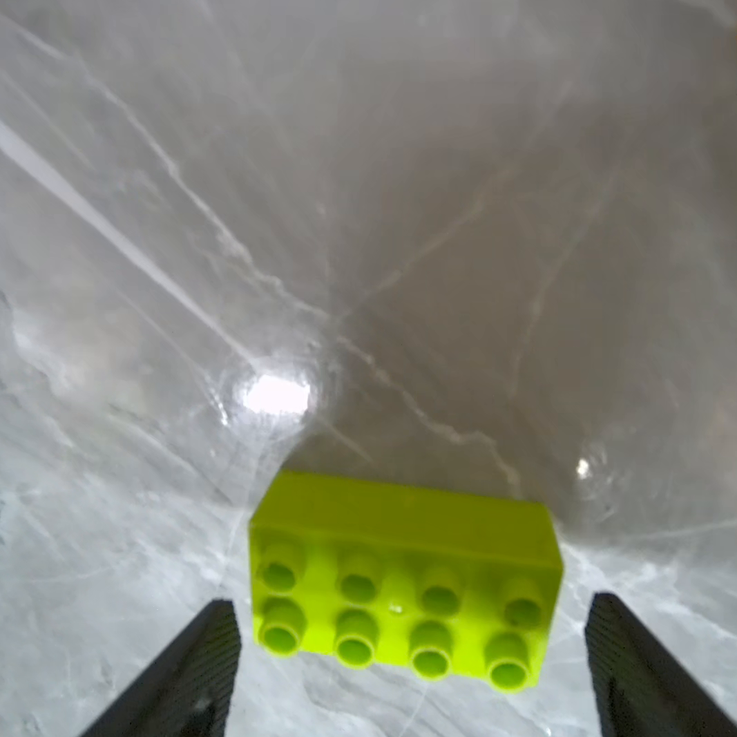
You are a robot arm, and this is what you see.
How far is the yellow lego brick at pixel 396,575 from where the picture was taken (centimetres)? Depth: 9.4 centimetres.
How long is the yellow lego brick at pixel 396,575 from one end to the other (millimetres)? It's 62 millimetres long.
